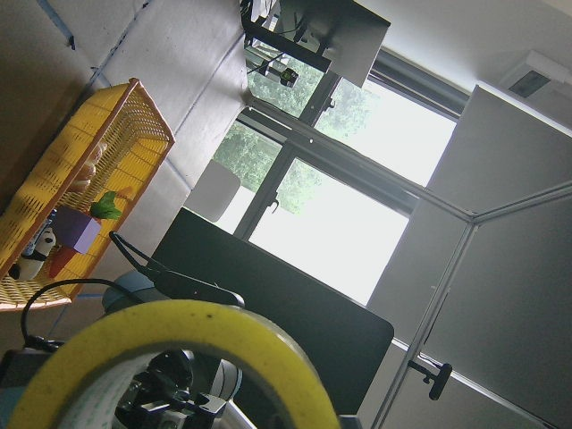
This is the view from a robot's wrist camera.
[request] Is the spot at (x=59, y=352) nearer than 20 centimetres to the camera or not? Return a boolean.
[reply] true
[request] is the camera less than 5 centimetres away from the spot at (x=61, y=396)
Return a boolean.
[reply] false
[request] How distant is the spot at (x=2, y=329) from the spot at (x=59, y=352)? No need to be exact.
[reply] about 80 centimetres
